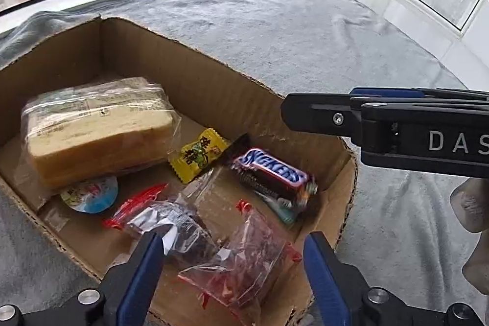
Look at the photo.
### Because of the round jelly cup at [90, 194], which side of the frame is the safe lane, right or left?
right

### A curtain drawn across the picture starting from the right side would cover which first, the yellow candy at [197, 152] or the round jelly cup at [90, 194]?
the yellow candy

